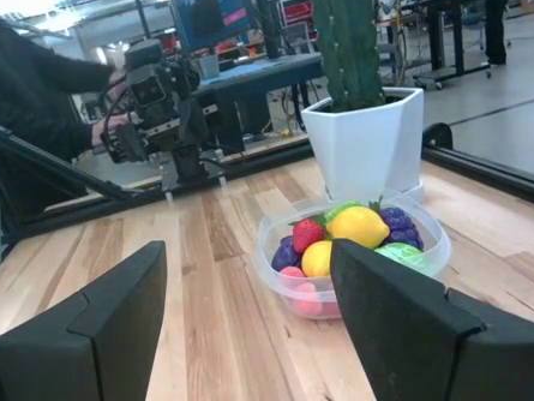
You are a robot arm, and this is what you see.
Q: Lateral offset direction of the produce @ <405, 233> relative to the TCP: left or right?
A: I'd say right.
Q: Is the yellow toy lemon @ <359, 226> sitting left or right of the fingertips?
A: For the yellow toy lemon @ <359, 226>, it's right.
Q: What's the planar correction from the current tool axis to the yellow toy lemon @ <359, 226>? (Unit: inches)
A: Shift 4.8 inches to the right and 4.0 inches down.
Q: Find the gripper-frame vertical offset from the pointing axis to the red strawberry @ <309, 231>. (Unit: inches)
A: For the arm to point straight at the red strawberry @ <309, 231>, its up/down shift in the end effector's frame is 4.8 inches down.
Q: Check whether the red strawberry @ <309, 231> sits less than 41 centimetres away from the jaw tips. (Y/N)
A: Y
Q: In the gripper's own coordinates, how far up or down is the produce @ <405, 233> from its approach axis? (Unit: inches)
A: For the arm to point straight at the produce @ <405, 233>, its up/down shift in the end effector's frame is 4.4 inches down.
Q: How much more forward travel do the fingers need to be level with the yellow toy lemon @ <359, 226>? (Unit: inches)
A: 8.9 inches.
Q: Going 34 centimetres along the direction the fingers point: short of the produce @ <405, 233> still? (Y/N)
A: N
